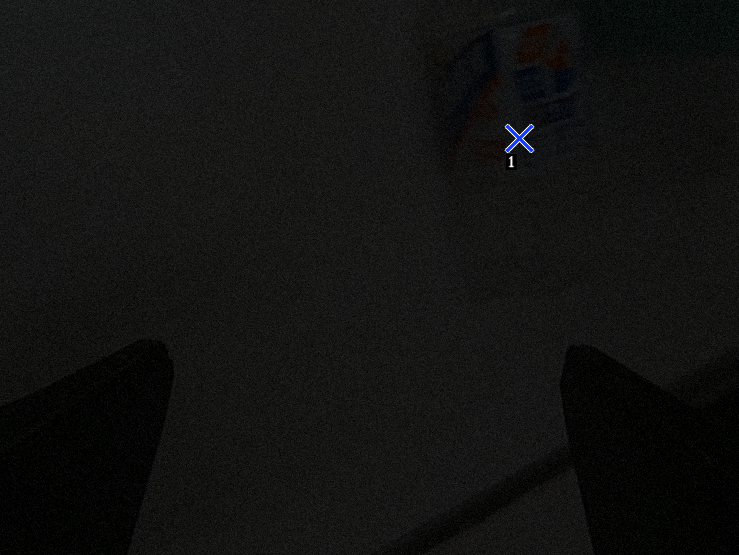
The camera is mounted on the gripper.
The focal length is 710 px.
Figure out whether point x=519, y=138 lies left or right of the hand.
Right

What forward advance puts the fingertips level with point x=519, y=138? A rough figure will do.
~19 cm

